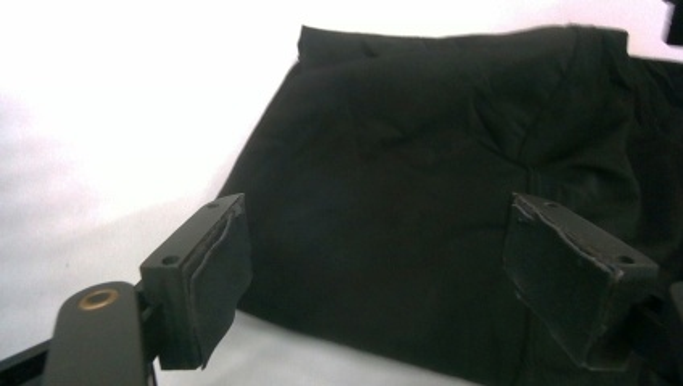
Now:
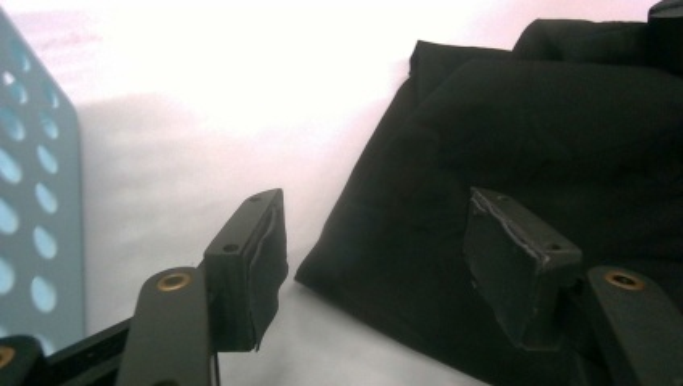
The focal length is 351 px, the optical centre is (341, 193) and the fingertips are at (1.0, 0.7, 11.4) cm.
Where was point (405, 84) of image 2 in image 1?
[295, 68]
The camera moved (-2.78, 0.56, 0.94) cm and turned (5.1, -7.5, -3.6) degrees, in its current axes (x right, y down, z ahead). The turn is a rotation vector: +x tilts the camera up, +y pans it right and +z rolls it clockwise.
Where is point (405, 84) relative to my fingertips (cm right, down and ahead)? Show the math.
Match in image 1: (295, 68)
Lens distortion: small
Corrected for the turn = (295, 68) rotated by (-5.1, 7.5, 3.6) degrees = (349, 102)
Disparity in x = 349 - 405 = -56 px
Pixels from centre = 349 - 341 = 8 px
Depth = (focal length · move right - pixels from centre · move ahead) / disparity = (351 · (-2.78) - 8 · 0.94) / (-56) = (-975.78 - 7.52) / (-56) = -983.3 / (-56) = 17.6 cm
Right of the camera = (x - centre x) · depth / focal length = (405 - 341) · 17.6 / 351 = 3.2 cm
Down from the camera = (y - centre y) · depth / focal length = (84 - 193) · 17.6 / 351 = -5.5 cm
Offset = (right, down, depth) - fingertips = (3.2, -5.5, 17.6) - (1.0, 0.7, 11.4) = (2.2, -6.2, 6.2) cm
Between the fingers? no
